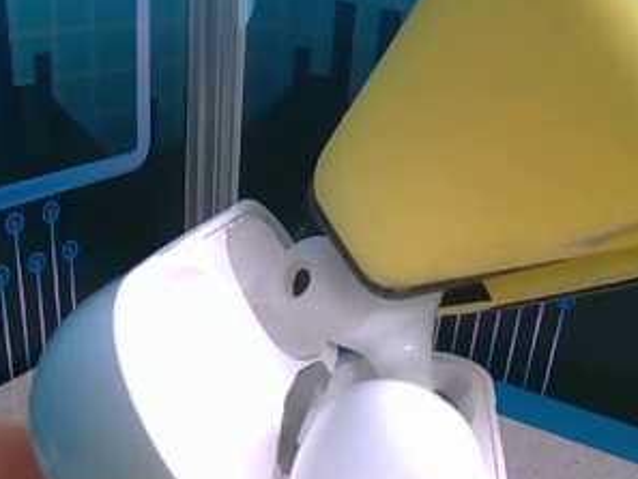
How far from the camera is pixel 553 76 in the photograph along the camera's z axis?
67 mm

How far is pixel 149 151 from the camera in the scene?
785 mm

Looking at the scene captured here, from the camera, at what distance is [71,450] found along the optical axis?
0.074m

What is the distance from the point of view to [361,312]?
0.085 meters

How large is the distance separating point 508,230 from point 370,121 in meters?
0.017

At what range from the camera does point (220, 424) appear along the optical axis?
0.073 metres

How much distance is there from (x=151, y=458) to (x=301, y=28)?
73.1 centimetres

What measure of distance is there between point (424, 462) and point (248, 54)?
0.765m

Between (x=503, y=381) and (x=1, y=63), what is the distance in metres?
0.490

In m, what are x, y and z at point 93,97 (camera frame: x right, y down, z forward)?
(-0.183, -0.114, 0.710)

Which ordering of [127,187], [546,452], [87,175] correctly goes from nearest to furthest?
1. [546,452]
2. [87,175]
3. [127,187]

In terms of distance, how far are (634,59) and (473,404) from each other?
0.035 m

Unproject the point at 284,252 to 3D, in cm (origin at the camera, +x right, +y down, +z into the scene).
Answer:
(-0.4, 0.2, 9.0)

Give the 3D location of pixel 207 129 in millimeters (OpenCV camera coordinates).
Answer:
(-105, -102, 820)

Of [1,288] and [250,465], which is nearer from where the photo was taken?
[250,465]

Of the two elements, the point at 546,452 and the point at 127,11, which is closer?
the point at 546,452

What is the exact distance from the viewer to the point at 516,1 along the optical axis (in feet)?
0.224

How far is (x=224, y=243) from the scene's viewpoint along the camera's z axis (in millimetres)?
86

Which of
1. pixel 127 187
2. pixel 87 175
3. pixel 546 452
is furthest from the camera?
pixel 127 187

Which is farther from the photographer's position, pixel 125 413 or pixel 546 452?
pixel 546 452

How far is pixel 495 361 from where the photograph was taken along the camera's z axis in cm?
75.7

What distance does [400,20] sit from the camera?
0.720 metres
